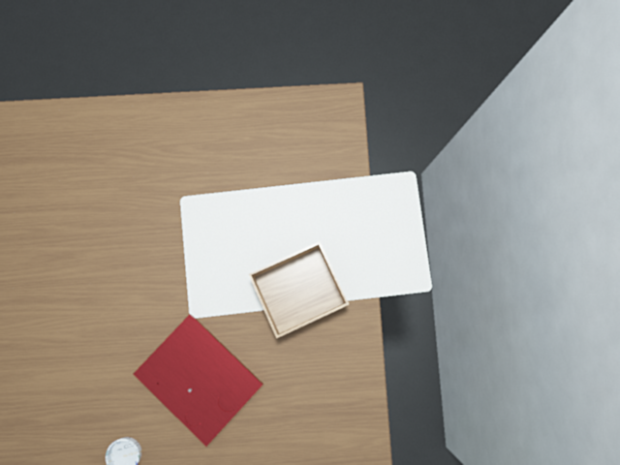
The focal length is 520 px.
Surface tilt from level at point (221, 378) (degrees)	0°
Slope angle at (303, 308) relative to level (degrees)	0°
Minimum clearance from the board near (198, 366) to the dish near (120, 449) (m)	0.09 meters
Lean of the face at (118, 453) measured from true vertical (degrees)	90°
